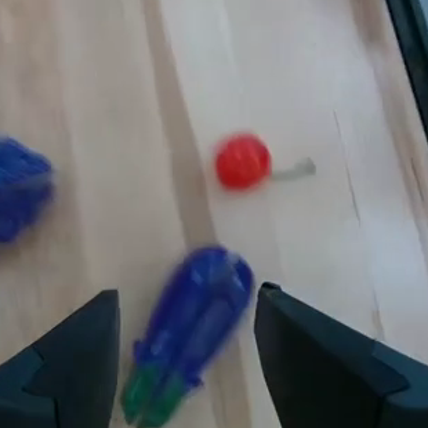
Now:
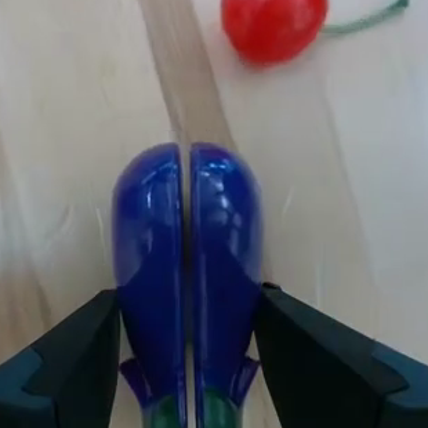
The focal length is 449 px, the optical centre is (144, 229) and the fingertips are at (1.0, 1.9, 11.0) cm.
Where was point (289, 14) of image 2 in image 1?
[250, 168]
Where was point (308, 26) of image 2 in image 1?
[259, 175]
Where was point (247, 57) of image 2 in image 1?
[227, 187]
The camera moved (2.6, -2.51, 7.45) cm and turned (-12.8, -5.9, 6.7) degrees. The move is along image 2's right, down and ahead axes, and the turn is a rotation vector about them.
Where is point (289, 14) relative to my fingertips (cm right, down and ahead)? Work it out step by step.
Same point in image 1: (250, 168)
Lens distortion: small
With the camera's turn undone = (250, 168) rotated by (12.8, 5.9, -6.7) degrees = (294, 41)
Shift in y = 41 - 14 = 27 px
Pixels from centre = 41 - 229 = -188 px
Depth = (focal length × move down - pixels from centre × move ahead) / shift = (449 × (-2.51) - (-188) × 7.45) / 27 = (-1126.99 - (-1400.6)) / 27 = 273.61 / 27 = 10.1 cm
Right of the camera = (x - centre x) × depth / focal length = (289 - 144) × 10.1 / 449 = 3.3 cm
Down from the camera = (y - centre y) × depth / focal length = (14 - 229) × 10.1 / 449 = -4.8 cm
From the fingertips = (right, down, depth) - fingertips = (3.3, -4.8, 10.1) - (1.0, 1.9, 11.0) = (2.3, -6.7, -0.9) cm
If I closed now, would that point be between the fingertips? no
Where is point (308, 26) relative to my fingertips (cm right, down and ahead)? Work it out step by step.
Same point in image 1: (259, 175)
Lens distortion: small
With the camera's turn undone = (259, 175) rotated by (12.8, 5.9, -6.7) degrees = (304, 48)
Shift in y = 48 - 26 = 22 px
Pixels from centre = 48 - 229 = -181 px
Depth = (focal length × move down - pixels from centre × move ahead) / shift = (449 × (-2.51) - (-181) × 7.45) / 22 = (-1126.99 - (-1348.45)) / 22 = 221.46 / 22 = 10.1 cm
Right of the camera = (x - centre x) × depth / focal length = (308 - 144) × 10.1 / 449 = 3.7 cm
Down from the camera = (y - centre y) × depth / focal length = (26 - 229) × 10.1 / 449 = -4.6 cm
From the fingertips = (right, down, depth) - fingertips = (3.7, -4.6, 10.1) - (1.0, 1.9, 11.0) = (2.7, -6.5, -0.9) cm
If I closed now, would that point be between the fingertips? no
